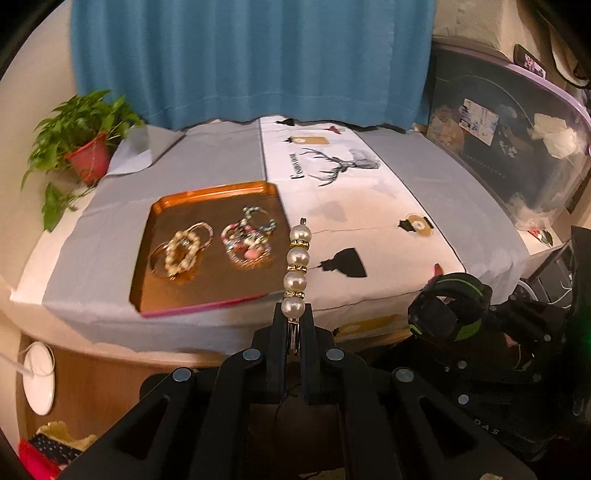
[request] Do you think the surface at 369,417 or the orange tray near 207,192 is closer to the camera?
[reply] The surface at 369,417
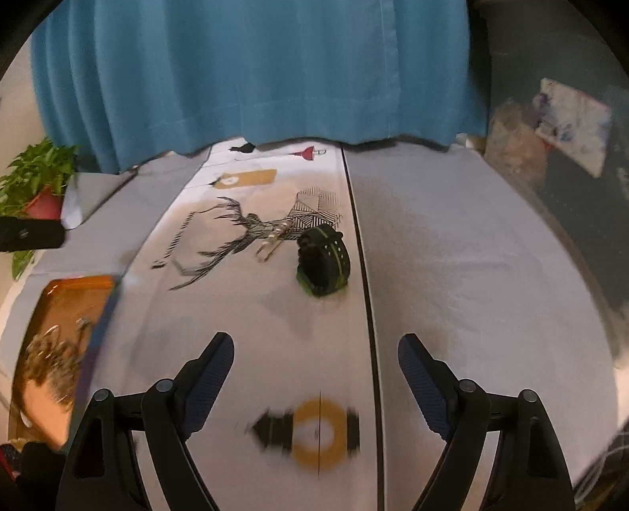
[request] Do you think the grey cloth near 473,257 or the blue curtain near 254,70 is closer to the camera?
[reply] The grey cloth
